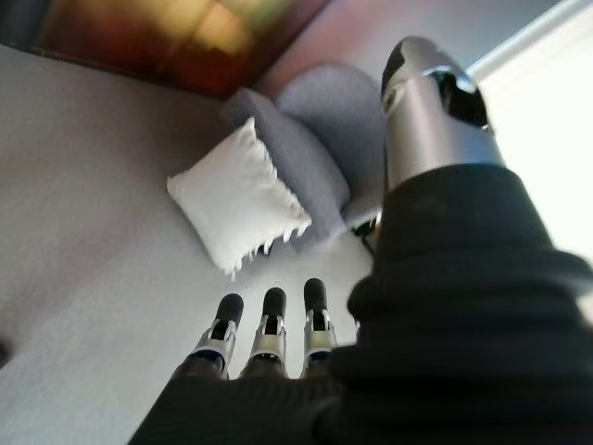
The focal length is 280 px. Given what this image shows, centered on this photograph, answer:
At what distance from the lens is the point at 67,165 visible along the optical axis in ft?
2.621

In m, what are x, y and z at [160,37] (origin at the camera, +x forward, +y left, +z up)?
(1.153, 0.525, 0.765)

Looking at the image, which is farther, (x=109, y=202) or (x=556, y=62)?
(x=556, y=62)

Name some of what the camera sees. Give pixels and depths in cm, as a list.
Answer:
- cushion (237, 207): 89.3 cm

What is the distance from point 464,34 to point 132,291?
5.606ft

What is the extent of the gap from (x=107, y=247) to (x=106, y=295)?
13.6cm

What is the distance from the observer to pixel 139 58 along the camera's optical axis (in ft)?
3.885

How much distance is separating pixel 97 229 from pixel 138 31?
2.649ft

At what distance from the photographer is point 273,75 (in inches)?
68.54

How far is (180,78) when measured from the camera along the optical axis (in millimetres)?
1417

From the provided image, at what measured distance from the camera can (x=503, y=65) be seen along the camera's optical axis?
5.891 feet

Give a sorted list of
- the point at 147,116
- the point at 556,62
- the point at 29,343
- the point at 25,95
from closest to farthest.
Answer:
the point at 29,343
the point at 25,95
the point at 147,116
the point at 556,62

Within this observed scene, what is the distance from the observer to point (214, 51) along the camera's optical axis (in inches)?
54.72

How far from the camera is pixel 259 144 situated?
922 millimetres

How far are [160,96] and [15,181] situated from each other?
766mm

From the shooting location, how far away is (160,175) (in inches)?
40.95

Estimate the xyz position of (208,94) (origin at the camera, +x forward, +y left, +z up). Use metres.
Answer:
(1.649, 0.478, 0.767)

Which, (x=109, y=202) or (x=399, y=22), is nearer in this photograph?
(x=109, y=202)
